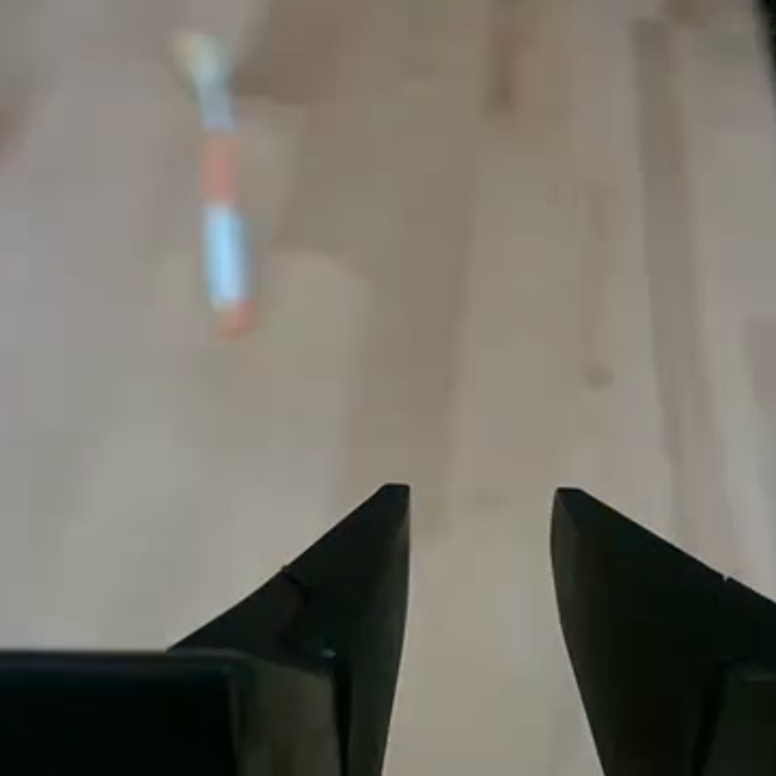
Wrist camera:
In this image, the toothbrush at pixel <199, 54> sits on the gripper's left.
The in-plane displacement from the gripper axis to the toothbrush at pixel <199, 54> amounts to 13 centimetres to the left and 10 centimetres up.
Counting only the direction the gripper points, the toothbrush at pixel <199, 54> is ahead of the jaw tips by 34 centimetres.
